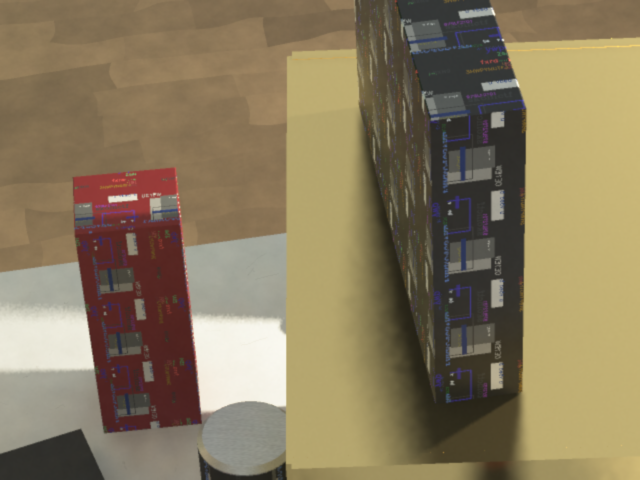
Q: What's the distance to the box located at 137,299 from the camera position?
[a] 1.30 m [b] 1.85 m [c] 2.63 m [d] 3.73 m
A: [b] 1.85 m
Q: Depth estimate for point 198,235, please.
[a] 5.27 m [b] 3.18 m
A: [b] 3.18 m
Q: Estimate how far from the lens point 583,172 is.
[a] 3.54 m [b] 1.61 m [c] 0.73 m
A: [b] 1.61 m
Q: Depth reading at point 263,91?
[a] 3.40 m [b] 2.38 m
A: [a] 3.40 m
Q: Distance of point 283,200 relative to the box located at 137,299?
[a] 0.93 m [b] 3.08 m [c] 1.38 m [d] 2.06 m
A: [c] 1.38 m
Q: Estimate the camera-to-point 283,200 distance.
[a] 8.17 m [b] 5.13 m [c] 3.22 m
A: [c] 3.22 m
